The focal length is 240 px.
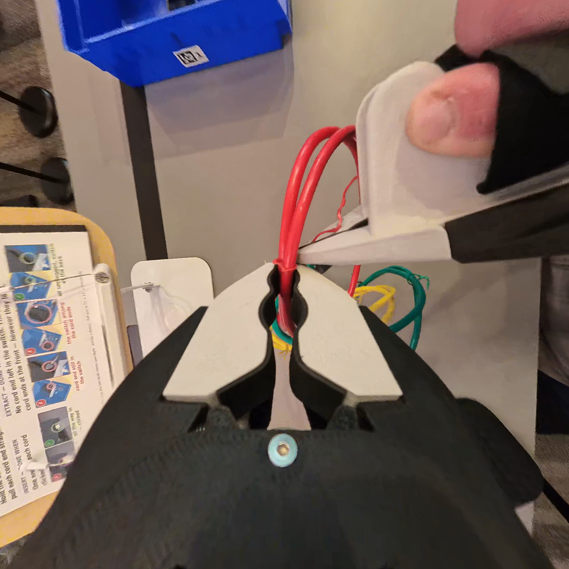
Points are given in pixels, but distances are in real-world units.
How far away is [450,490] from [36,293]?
350mm

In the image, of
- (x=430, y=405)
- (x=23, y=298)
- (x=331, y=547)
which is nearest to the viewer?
(x=331, y=547)

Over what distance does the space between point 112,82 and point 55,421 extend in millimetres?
526

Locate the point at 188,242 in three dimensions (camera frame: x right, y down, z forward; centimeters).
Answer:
(-17.3, -7.5, 42.8)

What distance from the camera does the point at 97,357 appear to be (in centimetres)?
27.2

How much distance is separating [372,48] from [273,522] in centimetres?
48.2

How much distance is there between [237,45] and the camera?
0.336m

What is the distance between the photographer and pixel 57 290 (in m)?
0.252

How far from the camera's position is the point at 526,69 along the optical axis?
52mm

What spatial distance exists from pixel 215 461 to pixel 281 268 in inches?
3.18

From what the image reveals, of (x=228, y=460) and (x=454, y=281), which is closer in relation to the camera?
(x=228, y=460)

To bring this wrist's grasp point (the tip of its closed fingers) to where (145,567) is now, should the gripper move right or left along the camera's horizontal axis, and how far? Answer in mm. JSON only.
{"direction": "left", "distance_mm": 21}

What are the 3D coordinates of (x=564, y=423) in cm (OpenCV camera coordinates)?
(47.5, 23.5, 40.5)

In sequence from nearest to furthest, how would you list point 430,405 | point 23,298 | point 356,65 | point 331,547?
point 331,547
point 430,405
point 23,298
point 356,65

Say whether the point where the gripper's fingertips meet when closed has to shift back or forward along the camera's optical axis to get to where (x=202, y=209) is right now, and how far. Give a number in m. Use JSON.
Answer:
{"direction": "forward", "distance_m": 0.271}

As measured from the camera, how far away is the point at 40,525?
0.141ft

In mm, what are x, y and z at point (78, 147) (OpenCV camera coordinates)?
(-386, -256, 447)

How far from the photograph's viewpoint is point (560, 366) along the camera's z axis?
34.8 centimetres

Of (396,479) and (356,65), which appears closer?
(396,479)

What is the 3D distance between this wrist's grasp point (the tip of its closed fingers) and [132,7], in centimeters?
56.2

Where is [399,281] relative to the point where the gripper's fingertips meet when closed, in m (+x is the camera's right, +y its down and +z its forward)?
(0.176, 0.006, 0.222)

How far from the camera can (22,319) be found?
0.792ft

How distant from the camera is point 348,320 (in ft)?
0.285

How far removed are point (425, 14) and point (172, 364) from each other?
1.631ft

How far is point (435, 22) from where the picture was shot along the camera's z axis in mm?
311

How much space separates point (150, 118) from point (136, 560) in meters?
0.538

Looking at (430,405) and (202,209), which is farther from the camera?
(202,209)
